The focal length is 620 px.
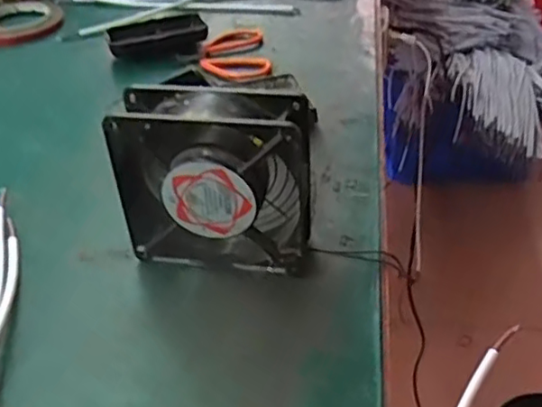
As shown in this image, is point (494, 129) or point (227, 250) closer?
point (227, 250)

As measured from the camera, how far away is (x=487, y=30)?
4.465 feet

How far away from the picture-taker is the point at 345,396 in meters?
0.36

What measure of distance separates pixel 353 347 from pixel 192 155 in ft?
0.50

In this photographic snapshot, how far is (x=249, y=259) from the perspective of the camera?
1.412 feet

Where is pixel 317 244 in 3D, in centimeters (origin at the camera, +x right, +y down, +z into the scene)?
(3.4, 2.9, 45.2)

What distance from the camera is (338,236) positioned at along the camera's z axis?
0.45 meters

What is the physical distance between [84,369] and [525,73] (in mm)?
1264

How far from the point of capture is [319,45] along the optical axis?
72.9cm

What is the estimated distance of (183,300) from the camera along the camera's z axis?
1.373 feet

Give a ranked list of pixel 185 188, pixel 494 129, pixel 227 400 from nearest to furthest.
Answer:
pixel 227 400 → pixel 185 188 → pixel 494 129

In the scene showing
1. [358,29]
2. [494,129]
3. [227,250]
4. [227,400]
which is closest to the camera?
[227,400]

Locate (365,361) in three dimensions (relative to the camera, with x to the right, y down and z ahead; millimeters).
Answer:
(56, 94, 372)

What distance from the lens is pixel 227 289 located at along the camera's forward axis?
42.2cm

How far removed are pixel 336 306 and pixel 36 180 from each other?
276 millimetres

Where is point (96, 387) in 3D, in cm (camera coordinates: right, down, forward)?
(-10.3, 10.8, 37.0)

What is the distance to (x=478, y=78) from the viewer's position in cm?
132.9

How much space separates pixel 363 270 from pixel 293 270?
0.156 ft

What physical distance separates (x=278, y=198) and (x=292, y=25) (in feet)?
1.25

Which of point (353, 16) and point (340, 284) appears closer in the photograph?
point (340, 284)

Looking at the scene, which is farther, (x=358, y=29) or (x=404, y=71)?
(x=404, y=71)

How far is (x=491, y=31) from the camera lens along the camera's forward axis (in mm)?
1373

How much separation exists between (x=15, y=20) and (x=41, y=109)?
0.26 m
